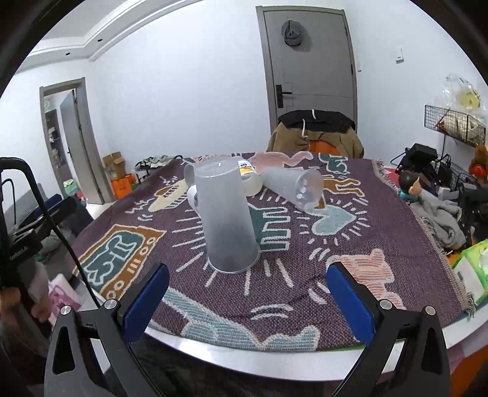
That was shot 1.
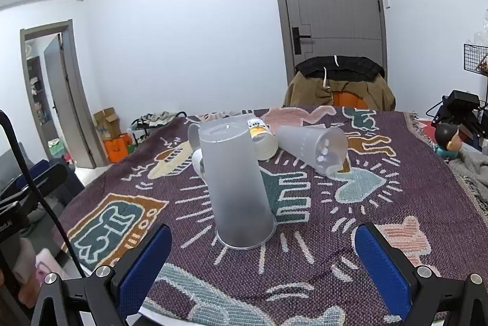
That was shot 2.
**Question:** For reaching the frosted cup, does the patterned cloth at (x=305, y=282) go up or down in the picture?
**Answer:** up

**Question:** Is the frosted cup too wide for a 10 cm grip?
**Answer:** no

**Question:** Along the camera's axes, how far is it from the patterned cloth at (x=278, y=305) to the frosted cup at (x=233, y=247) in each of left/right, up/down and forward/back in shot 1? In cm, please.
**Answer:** 5.8 cm left, 6.6 cm up, 4.2 cm forward

